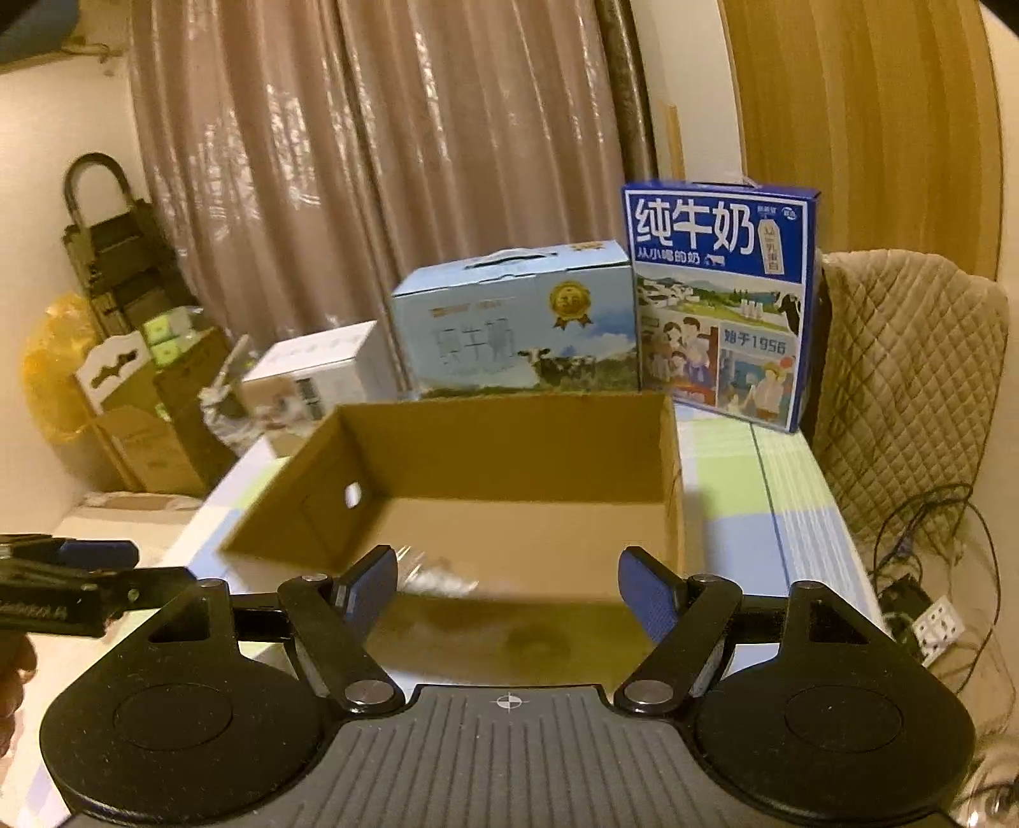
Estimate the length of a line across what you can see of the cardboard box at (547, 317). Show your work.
Real size: about 26.7 cm
Edge pixels: (395, 323), (634, 315)
Size in pixels = sqrt((634 - 395)^2 + (323 - 315)^2) = 239 px
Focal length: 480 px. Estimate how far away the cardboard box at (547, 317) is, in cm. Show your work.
Depth = focal length * real size / size in pixels = 480 * 26.7 / 239 = 53.6 cm
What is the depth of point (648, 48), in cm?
79.2
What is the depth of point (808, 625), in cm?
6.6
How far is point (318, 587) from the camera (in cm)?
8.8
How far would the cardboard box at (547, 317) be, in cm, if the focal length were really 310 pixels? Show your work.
Depth = focal length * real size / size in pixels = 310 * 26.7 / 239 = 34.6 cm
